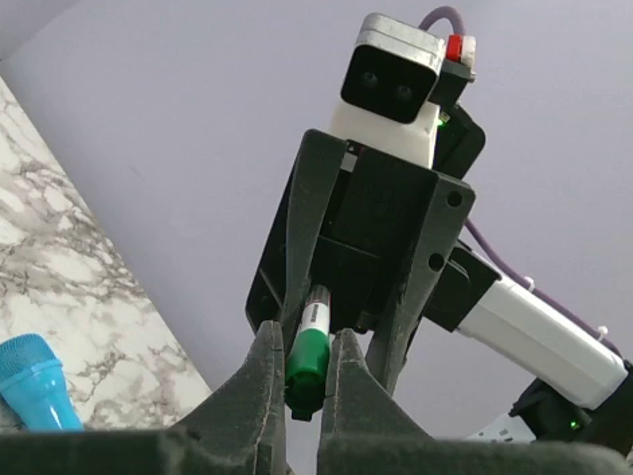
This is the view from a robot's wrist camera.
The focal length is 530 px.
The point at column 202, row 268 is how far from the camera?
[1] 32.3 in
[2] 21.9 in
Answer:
[1] 32.3 in
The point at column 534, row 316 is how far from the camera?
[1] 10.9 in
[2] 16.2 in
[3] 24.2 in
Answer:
[2] 16.2 in
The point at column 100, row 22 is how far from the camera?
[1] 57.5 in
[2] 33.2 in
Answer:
[2] 33.2 in
